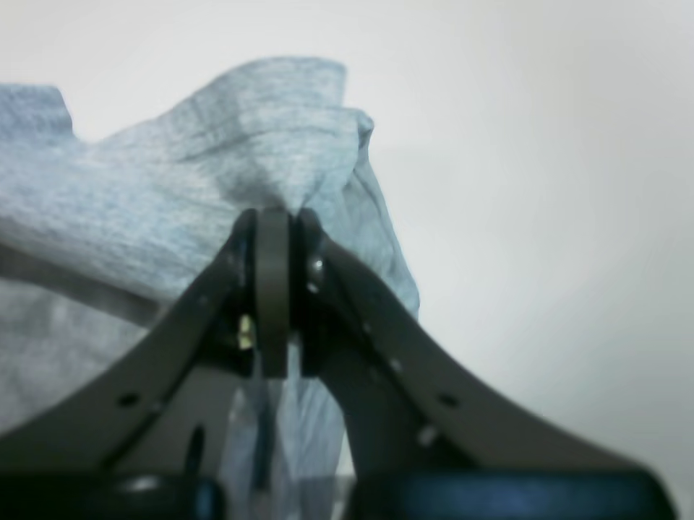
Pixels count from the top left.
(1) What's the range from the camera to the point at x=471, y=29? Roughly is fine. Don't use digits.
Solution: Twenty-seven centimetres
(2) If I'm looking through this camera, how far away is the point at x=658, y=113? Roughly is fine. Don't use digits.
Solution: Thirty-two centimetres
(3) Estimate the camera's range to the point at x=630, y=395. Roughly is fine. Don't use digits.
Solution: Twenty-nine centimetres
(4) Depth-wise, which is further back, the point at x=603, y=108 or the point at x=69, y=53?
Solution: The point at x=603, y=108
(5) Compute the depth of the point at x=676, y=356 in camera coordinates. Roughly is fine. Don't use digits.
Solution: Thirty centimetres
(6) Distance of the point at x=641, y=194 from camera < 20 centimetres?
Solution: Nope
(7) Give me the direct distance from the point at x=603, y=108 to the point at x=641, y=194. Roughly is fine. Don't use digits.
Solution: Seven centimetres
